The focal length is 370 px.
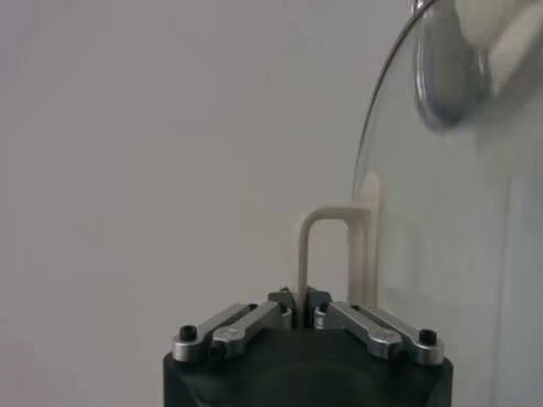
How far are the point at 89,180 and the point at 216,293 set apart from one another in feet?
0.832

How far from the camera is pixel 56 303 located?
54.3 cm

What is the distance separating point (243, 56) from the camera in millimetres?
550

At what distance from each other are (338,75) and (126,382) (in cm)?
55.2

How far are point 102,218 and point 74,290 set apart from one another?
11.3 centimetres

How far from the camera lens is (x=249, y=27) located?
551mm

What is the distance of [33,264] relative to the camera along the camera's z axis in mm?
546

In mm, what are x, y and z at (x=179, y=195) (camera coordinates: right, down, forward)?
(-136, -12, 546)

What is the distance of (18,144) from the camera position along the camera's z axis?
553 mm

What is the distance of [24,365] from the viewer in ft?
1.774

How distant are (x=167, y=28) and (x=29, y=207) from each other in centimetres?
33.9

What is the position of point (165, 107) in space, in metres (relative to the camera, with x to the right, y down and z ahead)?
(-0.159, -0.144, 0.552)

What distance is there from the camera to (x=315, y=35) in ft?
1.790

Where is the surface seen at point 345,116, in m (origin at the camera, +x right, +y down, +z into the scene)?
(0.111, -0.130, 0.541)

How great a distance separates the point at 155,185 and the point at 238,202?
127 mm

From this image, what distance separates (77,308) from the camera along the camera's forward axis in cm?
54.3

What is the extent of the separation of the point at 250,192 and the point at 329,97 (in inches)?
7.26

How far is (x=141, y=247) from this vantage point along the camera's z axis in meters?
0.544
